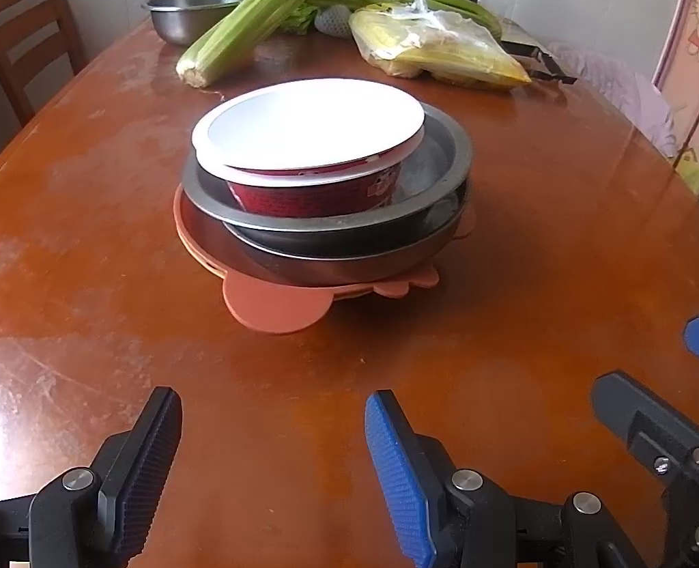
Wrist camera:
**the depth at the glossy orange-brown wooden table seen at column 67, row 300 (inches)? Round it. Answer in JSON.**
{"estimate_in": 8}

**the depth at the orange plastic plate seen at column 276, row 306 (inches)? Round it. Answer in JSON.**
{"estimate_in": 7}

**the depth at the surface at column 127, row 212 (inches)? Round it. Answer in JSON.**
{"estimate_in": 10}

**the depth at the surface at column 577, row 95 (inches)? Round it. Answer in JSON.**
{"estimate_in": 23}

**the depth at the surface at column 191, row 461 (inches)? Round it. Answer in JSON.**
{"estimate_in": 6}

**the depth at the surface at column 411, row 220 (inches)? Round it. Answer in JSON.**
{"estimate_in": 7}

